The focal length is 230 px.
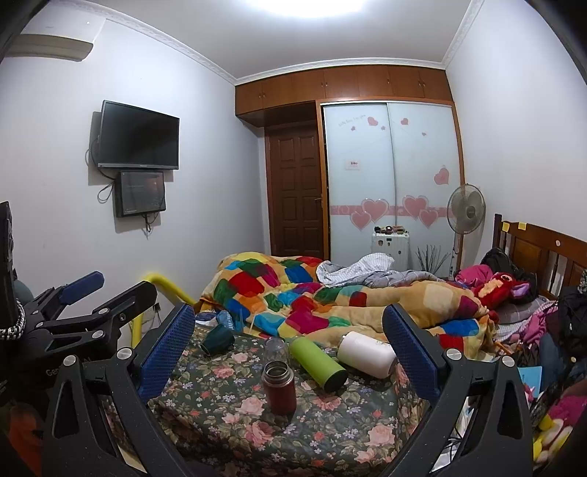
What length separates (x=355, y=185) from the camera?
7.321 feet

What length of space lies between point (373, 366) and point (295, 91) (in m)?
2.656

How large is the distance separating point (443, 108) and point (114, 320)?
2811 millimetres

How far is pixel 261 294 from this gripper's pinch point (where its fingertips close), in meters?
0.948

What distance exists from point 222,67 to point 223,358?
2.747 m

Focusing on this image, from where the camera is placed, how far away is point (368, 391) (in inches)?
15.72

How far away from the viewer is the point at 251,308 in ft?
3.088

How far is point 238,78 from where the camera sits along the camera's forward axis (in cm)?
228.9

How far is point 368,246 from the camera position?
2.289 meters

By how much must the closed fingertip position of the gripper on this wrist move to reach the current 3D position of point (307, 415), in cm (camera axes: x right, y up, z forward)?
(4.2, -31.4, 23.2)

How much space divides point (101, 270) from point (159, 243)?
541mm

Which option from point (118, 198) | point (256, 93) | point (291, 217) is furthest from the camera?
point (291, 217)

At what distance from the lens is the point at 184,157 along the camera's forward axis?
5.691 feet

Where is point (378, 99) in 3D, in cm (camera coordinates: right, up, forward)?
(97.5, 150.7, 189.8)

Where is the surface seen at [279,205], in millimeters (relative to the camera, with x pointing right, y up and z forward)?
(-102, 527, 3200)

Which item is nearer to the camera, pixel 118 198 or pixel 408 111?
pixel 118 198

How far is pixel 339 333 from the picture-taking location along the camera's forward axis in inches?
29.61

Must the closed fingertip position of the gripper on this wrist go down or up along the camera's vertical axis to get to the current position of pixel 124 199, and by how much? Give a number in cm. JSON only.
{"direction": "up", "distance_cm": 30.9}

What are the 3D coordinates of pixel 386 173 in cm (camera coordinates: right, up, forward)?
(102.6, 71.0, 208.9)

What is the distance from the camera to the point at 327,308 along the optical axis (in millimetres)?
947

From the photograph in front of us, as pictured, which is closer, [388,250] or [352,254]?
[388,250]

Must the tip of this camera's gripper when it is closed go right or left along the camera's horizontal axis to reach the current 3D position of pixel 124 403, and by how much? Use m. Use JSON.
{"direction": "left", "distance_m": 0.056}

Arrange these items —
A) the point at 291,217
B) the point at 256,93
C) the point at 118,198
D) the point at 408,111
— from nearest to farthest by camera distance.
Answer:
the point at 118,198 → the point at 408,111 → the point at 256,93 → the point at 291,217

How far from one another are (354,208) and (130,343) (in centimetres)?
235.0

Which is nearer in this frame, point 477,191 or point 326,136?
point 477,191

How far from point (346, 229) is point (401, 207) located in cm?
63.5

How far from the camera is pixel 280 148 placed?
3029 mm
